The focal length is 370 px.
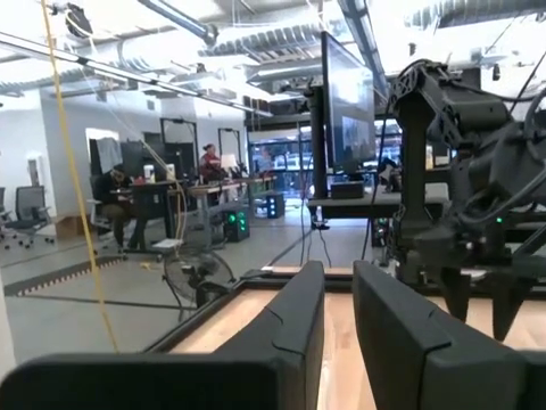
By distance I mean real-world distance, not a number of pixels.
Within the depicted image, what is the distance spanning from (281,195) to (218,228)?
3.117 feet

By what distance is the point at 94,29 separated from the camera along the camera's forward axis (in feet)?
13.86

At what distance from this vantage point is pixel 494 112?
15.92 inches

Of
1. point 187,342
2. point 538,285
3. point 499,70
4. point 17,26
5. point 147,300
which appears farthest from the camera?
point 499,70

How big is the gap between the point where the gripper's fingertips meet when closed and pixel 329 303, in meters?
0.63

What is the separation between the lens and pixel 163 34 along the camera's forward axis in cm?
447.7

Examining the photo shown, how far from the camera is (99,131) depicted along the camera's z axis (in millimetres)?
4967

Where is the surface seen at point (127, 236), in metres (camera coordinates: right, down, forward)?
(-1.787, 0.390, 4.683)

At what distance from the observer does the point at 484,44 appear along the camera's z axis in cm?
440.4

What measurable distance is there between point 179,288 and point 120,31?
126.21 inches

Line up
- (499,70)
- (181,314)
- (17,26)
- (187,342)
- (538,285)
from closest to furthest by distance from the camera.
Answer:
(187,342)
(538,285)
(181,314)
(17,26)
(499,70)

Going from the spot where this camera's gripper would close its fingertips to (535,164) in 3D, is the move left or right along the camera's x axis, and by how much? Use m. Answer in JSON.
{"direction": "right", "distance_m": 0.232}

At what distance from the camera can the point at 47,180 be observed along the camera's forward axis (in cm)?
503.1

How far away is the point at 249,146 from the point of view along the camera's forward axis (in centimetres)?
500.7

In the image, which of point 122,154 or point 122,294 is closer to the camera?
point 122,294

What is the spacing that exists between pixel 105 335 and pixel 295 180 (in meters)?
3.09

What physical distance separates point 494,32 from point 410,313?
17.420 ft

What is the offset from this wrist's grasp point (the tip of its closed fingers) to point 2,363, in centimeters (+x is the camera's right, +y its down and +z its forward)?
(-14.7, 5.6, 7.6)

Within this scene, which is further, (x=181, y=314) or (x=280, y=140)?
(x=280, y=140)

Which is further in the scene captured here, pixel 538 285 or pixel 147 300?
pixel 147 300

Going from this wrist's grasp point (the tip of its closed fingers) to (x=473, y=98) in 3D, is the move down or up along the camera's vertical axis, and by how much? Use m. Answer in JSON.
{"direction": "up", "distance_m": 0.149}

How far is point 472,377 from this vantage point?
42 mm

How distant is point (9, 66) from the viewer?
4603 mm

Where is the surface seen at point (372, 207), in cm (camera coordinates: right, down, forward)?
(32.8, 1.0, 119.2)

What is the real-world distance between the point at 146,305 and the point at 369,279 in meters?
3.22

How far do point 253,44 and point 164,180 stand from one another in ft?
6.24

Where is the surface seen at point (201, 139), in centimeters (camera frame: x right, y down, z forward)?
(-97.6, -90.6, 520.4)
